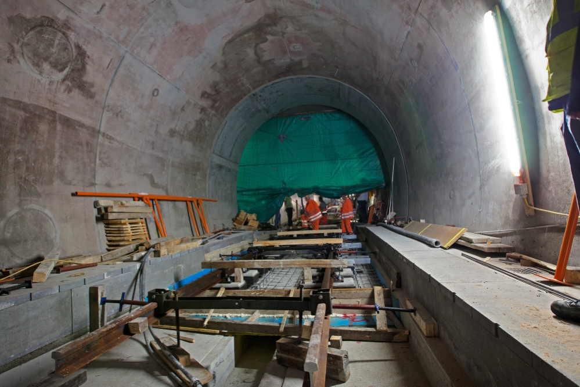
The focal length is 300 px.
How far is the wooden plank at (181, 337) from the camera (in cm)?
351.6
